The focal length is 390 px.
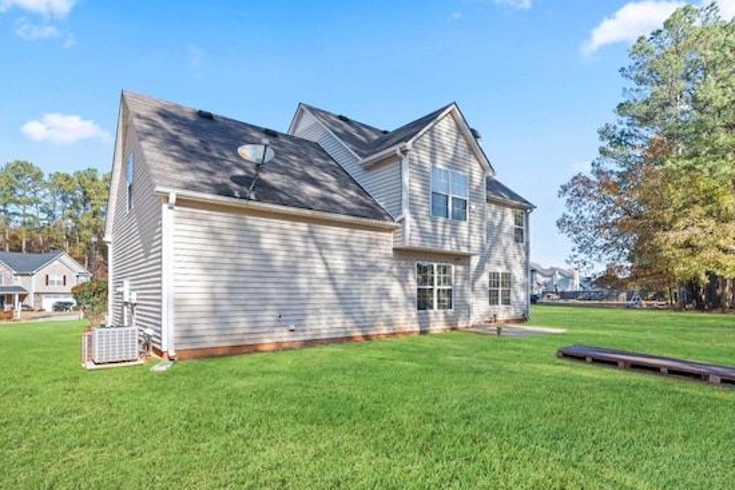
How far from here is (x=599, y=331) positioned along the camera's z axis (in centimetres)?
1245

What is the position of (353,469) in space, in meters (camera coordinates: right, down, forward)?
(-0.11, 1.68, 2.89)

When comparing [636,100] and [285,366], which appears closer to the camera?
[285,366]

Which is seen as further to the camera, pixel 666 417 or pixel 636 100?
pixel 636 100

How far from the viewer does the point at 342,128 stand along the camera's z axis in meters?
13.9

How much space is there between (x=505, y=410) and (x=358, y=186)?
8.71 meters

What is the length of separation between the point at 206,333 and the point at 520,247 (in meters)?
12.5

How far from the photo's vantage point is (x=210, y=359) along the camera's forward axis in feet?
24.6

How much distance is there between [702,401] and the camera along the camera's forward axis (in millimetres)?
4786

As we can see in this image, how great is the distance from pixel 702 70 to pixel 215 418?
1282 inches

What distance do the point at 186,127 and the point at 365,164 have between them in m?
4.97

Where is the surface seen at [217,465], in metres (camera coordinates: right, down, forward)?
(-1.16, 1.70, 2.95)

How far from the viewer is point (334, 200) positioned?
10285 mm

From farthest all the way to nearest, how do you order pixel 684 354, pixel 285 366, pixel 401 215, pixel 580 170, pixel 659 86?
pixel 580 170 → pixel 659 86 → pixel 401 215 → pixel 684 354 → pixel 285 366

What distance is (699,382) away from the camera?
5.74 meters

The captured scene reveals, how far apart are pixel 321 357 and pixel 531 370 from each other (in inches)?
150

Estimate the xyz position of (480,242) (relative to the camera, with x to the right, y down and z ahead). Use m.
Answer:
(3.60, -0.08, 12.64)

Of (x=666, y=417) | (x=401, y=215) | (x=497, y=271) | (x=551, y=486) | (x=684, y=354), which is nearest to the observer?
(x=551, y=486)

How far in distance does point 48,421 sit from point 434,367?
5.18 m

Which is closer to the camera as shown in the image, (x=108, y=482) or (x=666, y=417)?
(x=108, y=482)

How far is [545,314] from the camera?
21709mm

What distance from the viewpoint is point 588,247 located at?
32523 millimetres

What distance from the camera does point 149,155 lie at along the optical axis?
816cm
